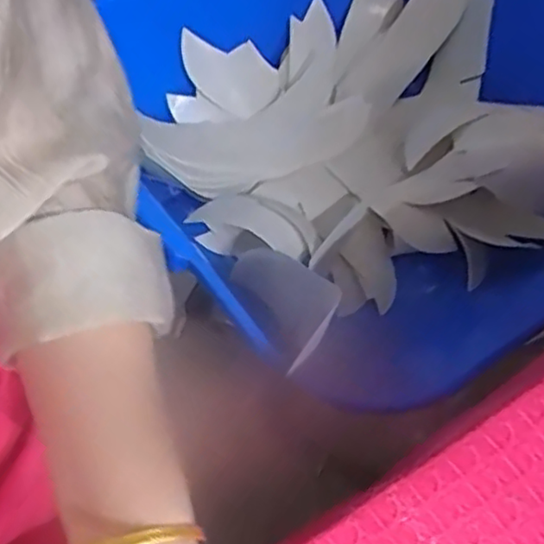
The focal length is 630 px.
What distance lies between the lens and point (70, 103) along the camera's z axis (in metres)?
0.28

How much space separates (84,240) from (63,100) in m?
0.06

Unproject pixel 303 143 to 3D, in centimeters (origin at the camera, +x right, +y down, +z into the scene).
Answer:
(2.8, -14.3, 82.8)

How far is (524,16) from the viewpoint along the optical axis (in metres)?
0.94

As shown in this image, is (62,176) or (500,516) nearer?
(62,176)

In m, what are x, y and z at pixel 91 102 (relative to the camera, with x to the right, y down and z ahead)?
(-0.081, -0.072, 0.288)

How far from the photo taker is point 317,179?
2.673ft

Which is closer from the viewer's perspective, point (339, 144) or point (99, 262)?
point (99, 262)

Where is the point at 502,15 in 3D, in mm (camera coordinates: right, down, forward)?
(275, -305, 961)

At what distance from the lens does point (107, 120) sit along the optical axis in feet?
0.96

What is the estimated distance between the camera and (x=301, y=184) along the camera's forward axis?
2.653 feet

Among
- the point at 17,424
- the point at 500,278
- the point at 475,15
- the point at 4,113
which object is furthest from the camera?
the point at 475,15

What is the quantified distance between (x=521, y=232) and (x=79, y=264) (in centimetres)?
62.3

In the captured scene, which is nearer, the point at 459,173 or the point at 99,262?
the point at 99,262

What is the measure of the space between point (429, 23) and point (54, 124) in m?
0.78

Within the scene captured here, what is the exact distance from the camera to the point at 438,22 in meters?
0.96

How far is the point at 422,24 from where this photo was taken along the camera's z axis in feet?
3.17

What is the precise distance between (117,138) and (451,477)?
23.4 cm

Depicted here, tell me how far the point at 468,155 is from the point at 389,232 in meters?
0.11

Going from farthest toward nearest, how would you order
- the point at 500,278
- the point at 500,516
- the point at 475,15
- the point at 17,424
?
the point at 475,15 → the point at 500,278 → the point at 17,424 → the point at 500,516

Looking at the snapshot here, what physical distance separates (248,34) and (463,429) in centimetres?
59.4

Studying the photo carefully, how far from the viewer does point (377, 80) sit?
38.83 inches

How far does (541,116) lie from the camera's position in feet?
2.56
